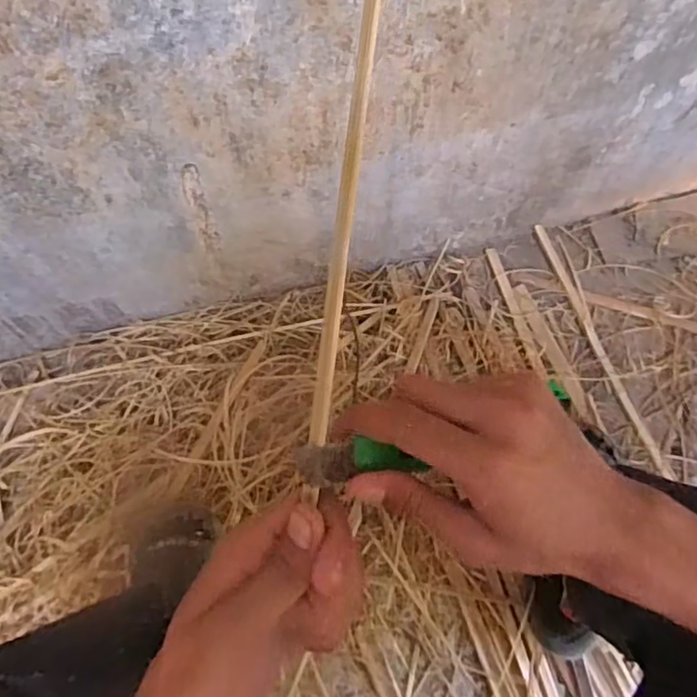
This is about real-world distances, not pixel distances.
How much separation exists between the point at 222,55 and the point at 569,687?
886mm

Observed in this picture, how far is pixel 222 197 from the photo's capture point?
784 mm

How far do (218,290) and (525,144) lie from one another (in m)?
0.559

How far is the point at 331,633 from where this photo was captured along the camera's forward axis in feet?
0.992

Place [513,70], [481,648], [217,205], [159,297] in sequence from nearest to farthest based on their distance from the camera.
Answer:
[513,70] < [217,205] < [481,648] < [159,297]

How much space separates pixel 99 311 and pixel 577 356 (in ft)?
2.623

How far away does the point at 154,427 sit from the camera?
3.065ft

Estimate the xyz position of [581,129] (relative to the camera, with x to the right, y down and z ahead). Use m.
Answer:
(0.346, -0.332, 0.840)

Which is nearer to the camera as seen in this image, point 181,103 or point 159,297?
point 181,103

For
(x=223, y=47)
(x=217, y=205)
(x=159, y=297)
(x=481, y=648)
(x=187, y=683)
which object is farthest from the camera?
(x=159, y=297)

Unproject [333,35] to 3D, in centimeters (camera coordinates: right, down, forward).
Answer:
(-1.8, -34.6, 59.0)

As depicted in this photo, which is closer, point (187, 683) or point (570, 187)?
point (187, 683)

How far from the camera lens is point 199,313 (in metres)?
1.027

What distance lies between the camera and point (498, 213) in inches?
39.81

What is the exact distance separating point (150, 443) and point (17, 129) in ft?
1.645

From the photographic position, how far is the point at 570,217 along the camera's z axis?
109.9 centimetres

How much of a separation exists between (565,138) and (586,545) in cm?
70.7

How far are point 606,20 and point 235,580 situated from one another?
73.0 centimetres

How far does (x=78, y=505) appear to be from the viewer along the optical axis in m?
0.903

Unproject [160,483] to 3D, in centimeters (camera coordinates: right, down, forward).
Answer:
(-27.5, 18.3, 89.0)

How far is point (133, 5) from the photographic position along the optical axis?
498 millimetres

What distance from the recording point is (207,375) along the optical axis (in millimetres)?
960

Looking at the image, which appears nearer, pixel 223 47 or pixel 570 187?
pixel 223 47
